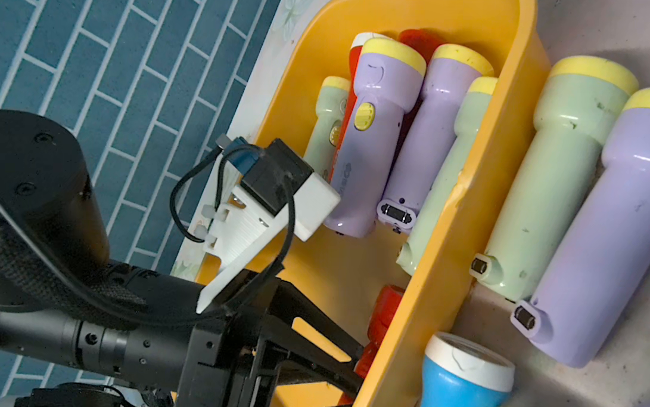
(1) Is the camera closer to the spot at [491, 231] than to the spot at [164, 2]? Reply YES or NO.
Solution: YES
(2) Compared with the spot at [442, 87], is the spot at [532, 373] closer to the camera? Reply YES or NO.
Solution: YES
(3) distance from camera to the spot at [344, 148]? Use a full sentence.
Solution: The camera is separated from the spot at [344, 148] by 27.7 centimeters.
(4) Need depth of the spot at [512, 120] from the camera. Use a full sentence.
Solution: The depth of the spot at [512, 120] is 20.5 centimeters.
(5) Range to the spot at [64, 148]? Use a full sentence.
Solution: From the lens, the spot at [64, 148] is about 19.0 centimeters away.
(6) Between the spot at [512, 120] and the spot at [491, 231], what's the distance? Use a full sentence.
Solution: The actual distance between the spot at [512, 120] and the spot at [491, 231] is close to 6.0 centimeters.
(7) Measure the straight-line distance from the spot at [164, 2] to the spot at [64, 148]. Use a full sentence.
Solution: The direct distance between the spot at [164, 2] and the spot at [64, 148] works out to 54.6 centimeters.
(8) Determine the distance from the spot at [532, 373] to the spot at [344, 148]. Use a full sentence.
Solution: The real-world distance between the spot at [532, 373] and the spot at [344, 148] is approximately 17.3 centimeters.
